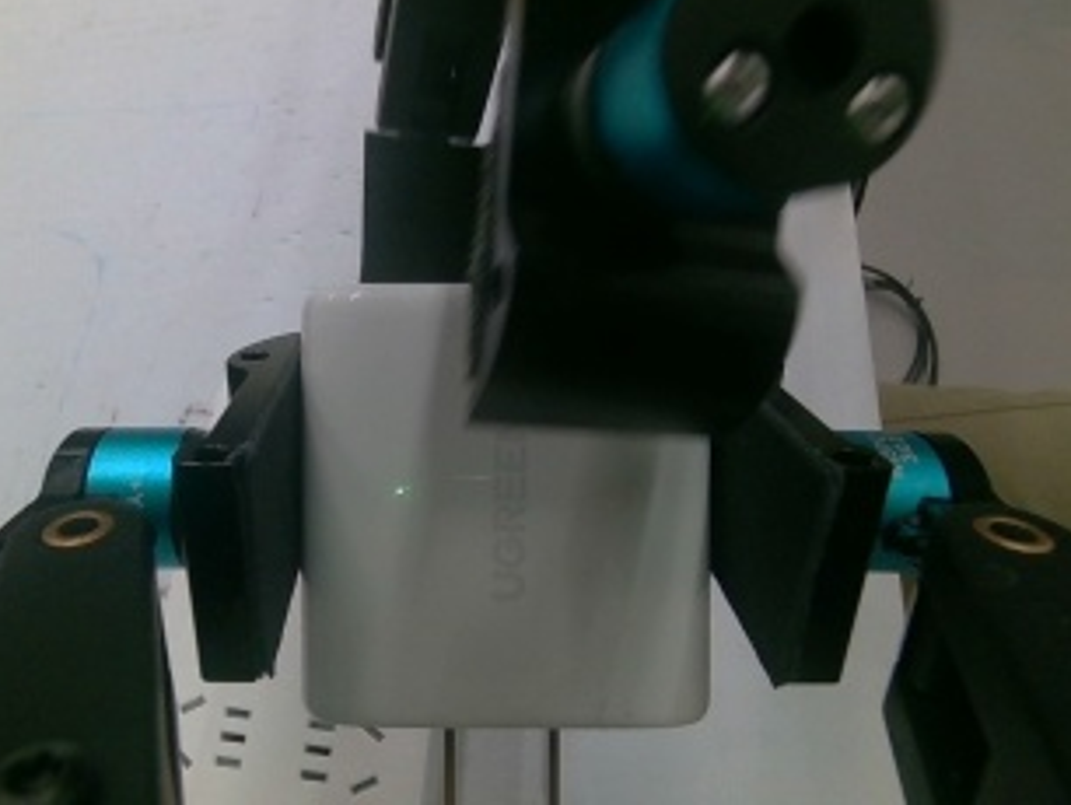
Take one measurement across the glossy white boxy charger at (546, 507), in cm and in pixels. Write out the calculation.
Physical size ~ 4.8 cm
Opposite edges: (306, 507), (705, 507)
Size in pixels = 705 - 306 = 399 px
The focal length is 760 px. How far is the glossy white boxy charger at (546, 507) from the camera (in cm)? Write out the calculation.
Depth = focal length * physical size / size in pixels = 760 * 4.8 / 399 = 9.1 cm
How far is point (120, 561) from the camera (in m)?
0.067
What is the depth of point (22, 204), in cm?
35.5
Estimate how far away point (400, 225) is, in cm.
14.1
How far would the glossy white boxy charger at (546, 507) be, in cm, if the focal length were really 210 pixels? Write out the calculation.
Depth = focal length * physical size / size in pixels = 210 * 4.8 / 399 = 2.5 cm
